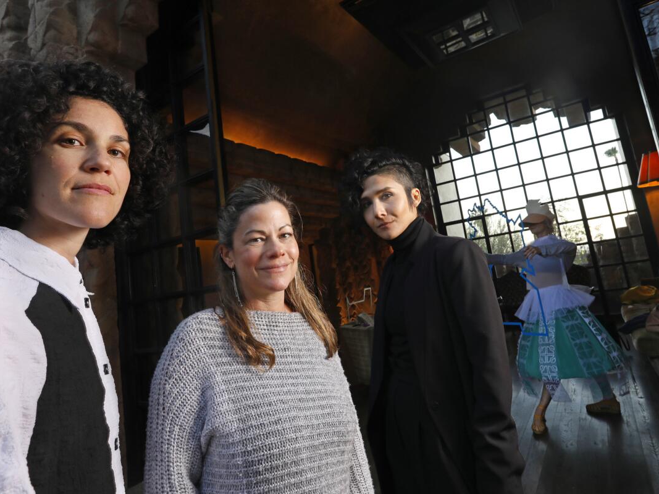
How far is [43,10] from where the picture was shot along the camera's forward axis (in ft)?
7.45

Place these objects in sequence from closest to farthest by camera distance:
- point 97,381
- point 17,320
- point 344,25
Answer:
point 17,320
point 97,381
point 344,25

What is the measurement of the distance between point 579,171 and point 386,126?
12.8 feet

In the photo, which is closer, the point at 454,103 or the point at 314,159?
the point at 314,159

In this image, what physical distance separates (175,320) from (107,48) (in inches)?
69.8

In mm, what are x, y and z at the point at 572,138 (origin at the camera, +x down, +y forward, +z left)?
(-2152, 7463, -4826)

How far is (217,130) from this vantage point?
2.09 meters

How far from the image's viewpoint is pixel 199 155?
2.27 metres

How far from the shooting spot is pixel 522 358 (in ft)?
10.7

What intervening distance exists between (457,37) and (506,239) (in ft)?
16.1

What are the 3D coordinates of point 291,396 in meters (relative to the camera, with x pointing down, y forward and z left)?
(0.42, 1.04, 0.11)

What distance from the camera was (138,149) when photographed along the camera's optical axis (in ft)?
3.30

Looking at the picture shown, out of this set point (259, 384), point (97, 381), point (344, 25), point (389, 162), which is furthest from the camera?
point (344, 25)

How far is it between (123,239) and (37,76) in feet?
1.60

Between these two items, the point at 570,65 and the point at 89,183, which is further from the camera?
the point at 570,65

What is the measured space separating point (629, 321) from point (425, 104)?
576cm

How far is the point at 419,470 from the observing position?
52.8 inches

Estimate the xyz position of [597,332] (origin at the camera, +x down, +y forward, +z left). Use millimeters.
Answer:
(698, 3074, -2186)

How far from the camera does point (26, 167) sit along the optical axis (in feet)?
2.29

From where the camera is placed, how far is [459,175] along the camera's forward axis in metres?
8.38

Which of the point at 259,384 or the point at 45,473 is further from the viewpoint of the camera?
the point at 259,384

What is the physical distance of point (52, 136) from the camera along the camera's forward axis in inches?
28.1

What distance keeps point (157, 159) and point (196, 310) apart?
135 cm
